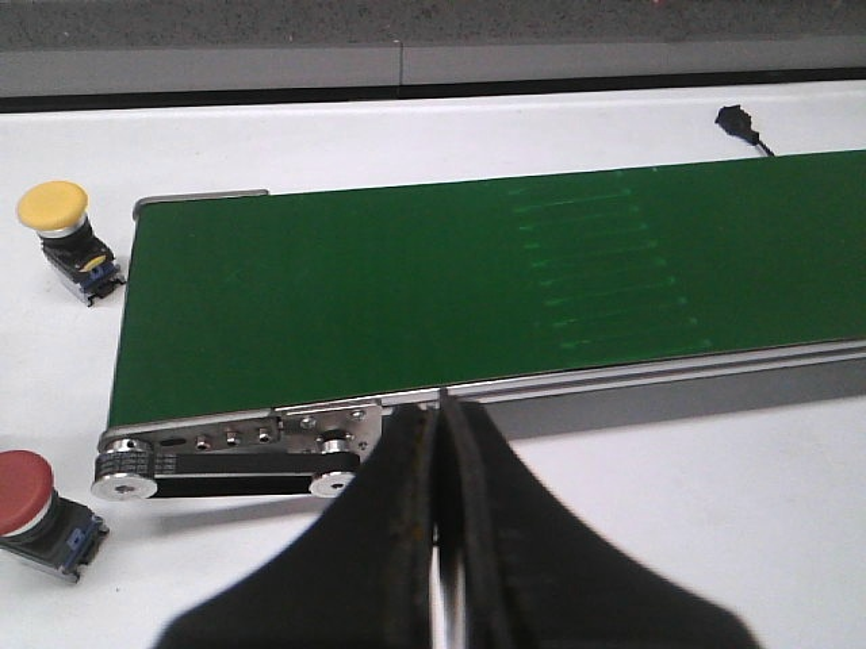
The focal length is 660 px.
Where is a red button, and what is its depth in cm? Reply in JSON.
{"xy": [25, 472], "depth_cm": 29.2}
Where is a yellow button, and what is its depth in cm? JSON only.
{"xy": [52, 206], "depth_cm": 39.0}
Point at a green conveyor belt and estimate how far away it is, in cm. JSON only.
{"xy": [299, 298], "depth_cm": 36.4}
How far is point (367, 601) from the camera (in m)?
0.061
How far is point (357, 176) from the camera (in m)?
0.525
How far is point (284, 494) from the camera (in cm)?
33.8
